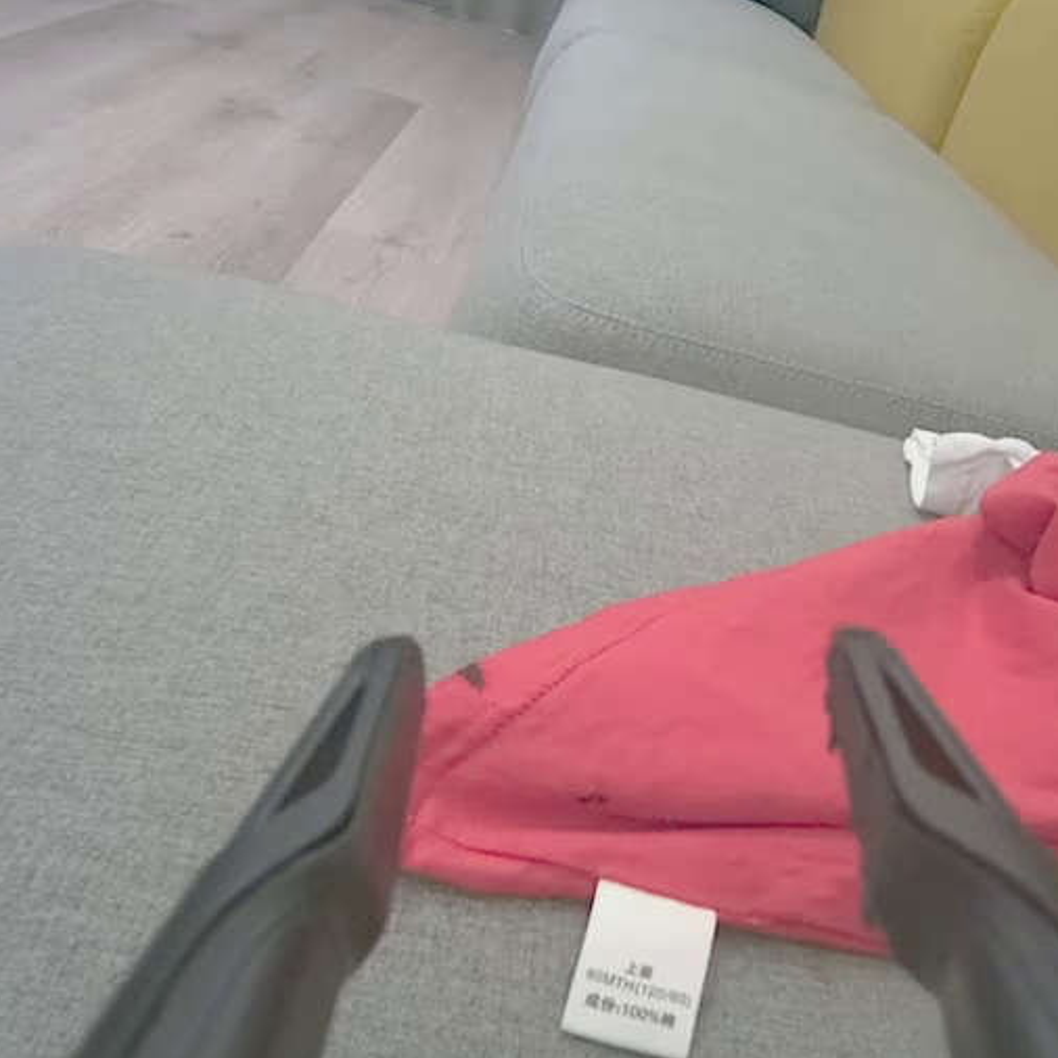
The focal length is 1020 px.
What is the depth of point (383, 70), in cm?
241.0
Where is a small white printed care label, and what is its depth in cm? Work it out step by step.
Position in the image: (632, 1004)
Edge pixels: (621, 1048), (662, 897)
Apparent size = sqrt((662 - 621)^2 + (1048 - 897)^2) = 156 px
True size ≈ 3.1 cm
Distance from the camera = focal length * true size / apparent size = 1020 * 3.1 / 156 = 20.3 cm
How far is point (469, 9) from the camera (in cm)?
338.7
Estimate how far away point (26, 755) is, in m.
0.212
